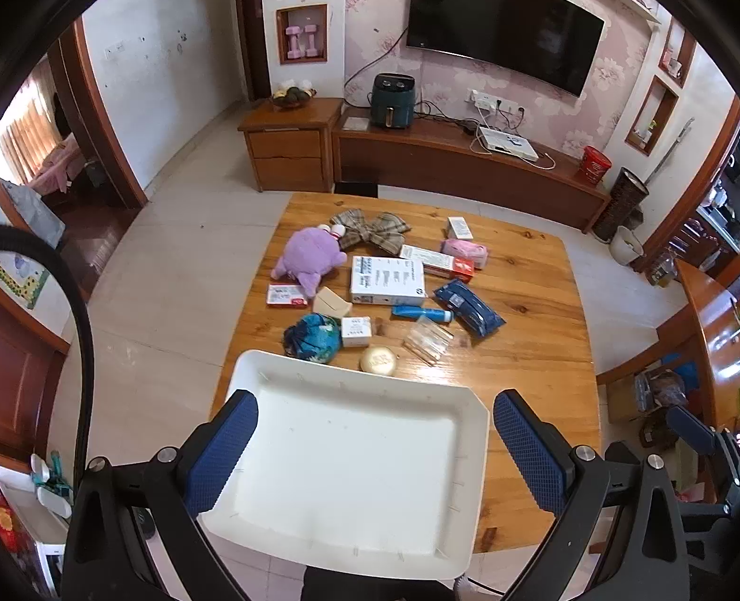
Q1. Range to the point at (136, 424)? (Unit: cm) Format: JSON
A1. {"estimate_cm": 84.7}

Q2. depth check: the point at (231, 107) vs the point at (309, 508), which is farther
Format: JSON
A2. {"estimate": "point at (231, 107)"}

Q3. Any idea how far the point at (177, 363) is from the point at (231, 107)? (Unit: cm) Format: JSON
A3. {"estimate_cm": 245.7}

Q4. Please report the distance between the lens and the point at (173, 256). (Unit: cm) Format: JSON
A4. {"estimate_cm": 130.0}

Q5. Estimate the camera's range to the point at (130, 355). (Unit: cm) Format: JSON
A5. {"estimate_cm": 100.0}

Q6. Give the depth of the point at (177, 363) relative to the camera. (Unit: cm) Format: JSON
A6. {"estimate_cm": 101.2}

Q7. Please tell me the depth of the point at (209, 321) as seen from the camera. (Unit: cm) Format: JSON
A7. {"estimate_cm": 112.1}

